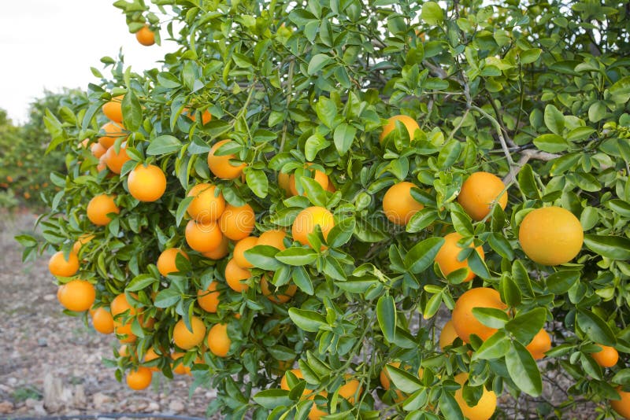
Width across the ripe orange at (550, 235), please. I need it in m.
Approximately 0.081 m.
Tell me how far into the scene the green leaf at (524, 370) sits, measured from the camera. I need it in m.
I'd say 0.735 m.
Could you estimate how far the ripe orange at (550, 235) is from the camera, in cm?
79.5 cm, roughly.
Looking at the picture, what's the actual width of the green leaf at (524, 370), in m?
My estimate is 0.033 m.
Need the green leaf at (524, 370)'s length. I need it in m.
It's about 0.066 m long.
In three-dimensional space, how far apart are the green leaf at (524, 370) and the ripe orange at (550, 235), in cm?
Estimated: 16.8 cm.
